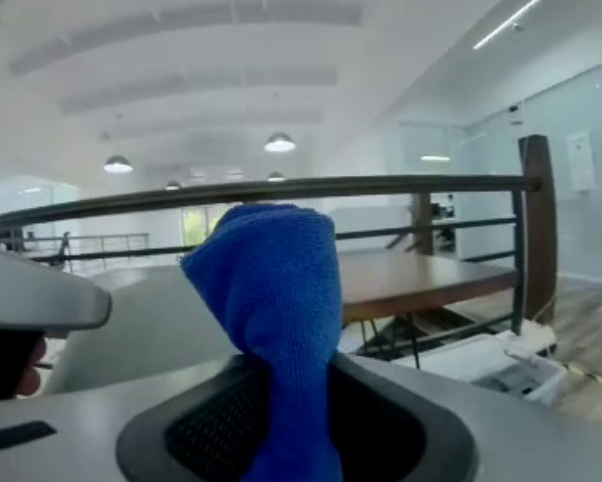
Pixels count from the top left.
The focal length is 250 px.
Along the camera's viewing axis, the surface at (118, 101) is 3.76 metres out.
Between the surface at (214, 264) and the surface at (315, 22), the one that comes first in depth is the surface at (214, 264).
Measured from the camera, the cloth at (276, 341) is 0.09 metres away.
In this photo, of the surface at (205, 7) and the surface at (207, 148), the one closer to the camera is the surface at (205, 7).
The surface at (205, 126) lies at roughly 5.21 metres from the camera.
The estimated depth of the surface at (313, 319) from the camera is 0.09 metres.
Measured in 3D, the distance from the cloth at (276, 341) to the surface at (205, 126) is 6.12 metres.
